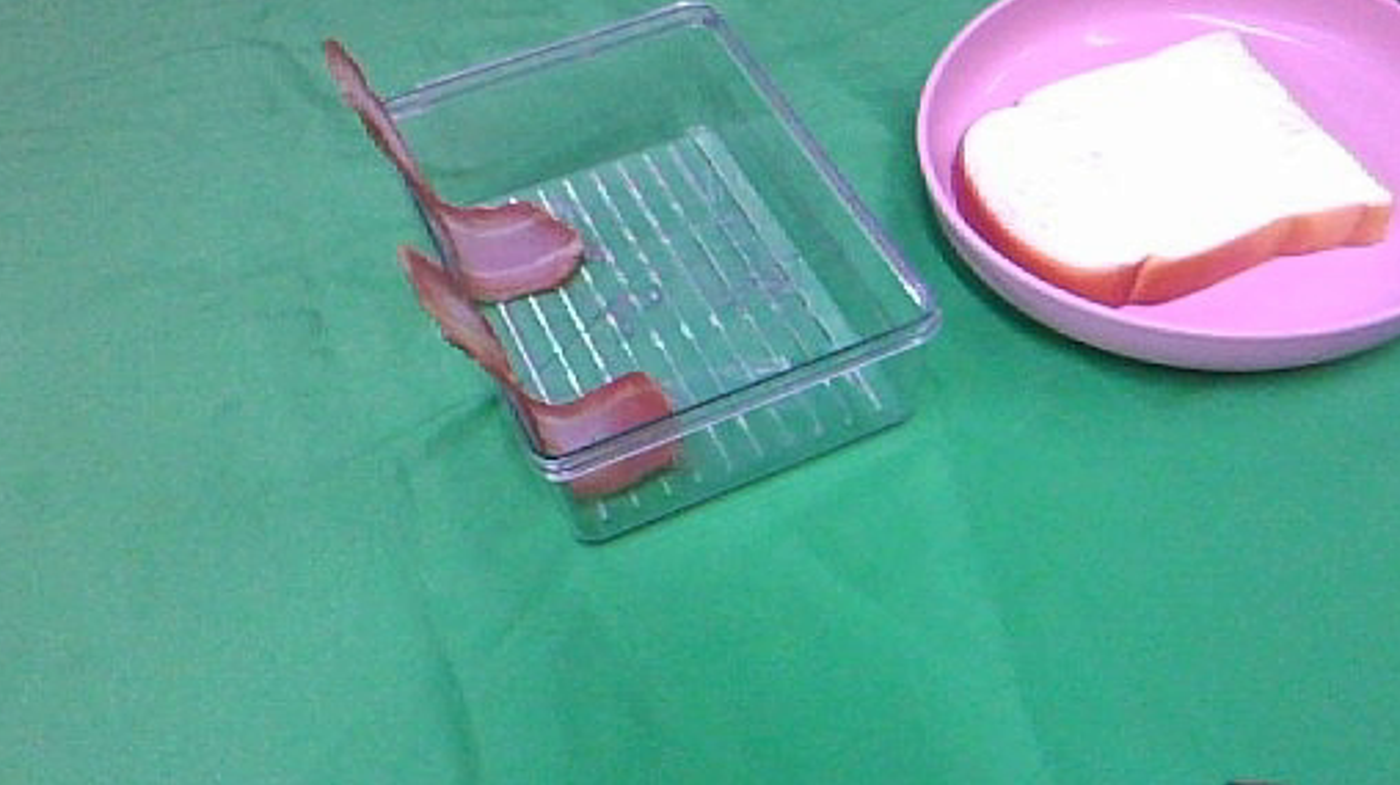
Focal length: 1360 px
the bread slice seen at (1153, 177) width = 5.1 inches
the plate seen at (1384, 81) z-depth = 20.6 inches
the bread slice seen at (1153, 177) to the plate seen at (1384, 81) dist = 4.8 inches
